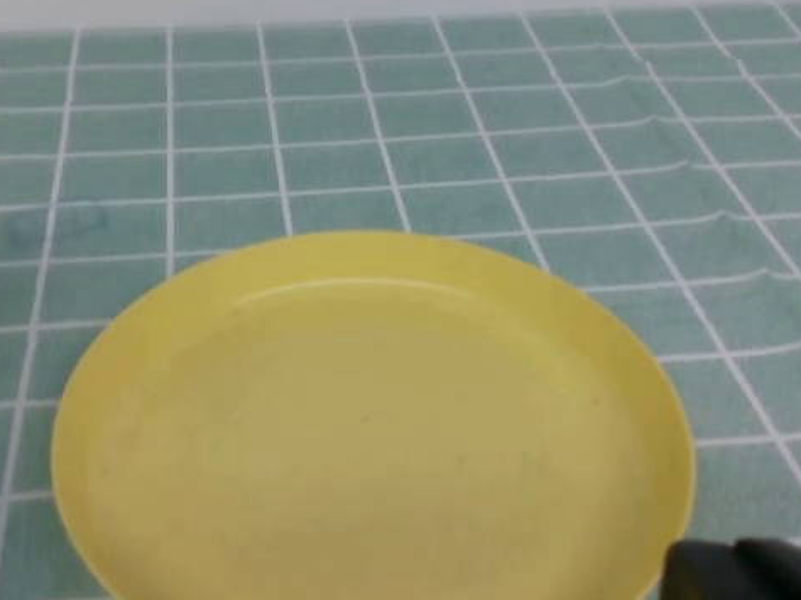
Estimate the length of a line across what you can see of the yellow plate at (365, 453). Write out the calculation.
Real span ≈ 18.6 cm
Opposite edges: (51, 467), (695, 467)
Span in the image = 695 - 51 = 644 px
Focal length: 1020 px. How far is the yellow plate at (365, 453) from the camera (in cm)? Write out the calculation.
Depth = focal length × real span / span in the image = 1020 × 18.6 / 644 = 29.5 cm
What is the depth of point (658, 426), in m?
0.319
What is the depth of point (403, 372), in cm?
34.6
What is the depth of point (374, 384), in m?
0.342
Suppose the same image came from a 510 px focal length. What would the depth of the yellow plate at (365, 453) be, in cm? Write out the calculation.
Depth = focal length × real span / span in the image = 510 × 18.6 / 644 = 14.7 cm
